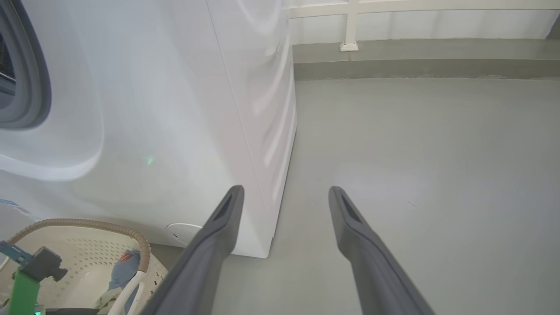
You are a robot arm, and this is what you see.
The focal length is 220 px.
the spot at pixel (504, 173) / the spot at pixel (352, 92) distance (cm): 52.3
the washing machine at (153, 110) camera depth (cm): 17.8
Distance (the spot at pixel (65, 256), the washing machine at (153, 110)) (cm): 44.3
d(the spot at pixel (323, 132), the spot at pixel (40, 195)) (cm): 66.2
the spot at pixel (237, 265) camera range (cm): 41.3
the spot at pixel (65, 256) distance from viewpoint (cm): 40.7
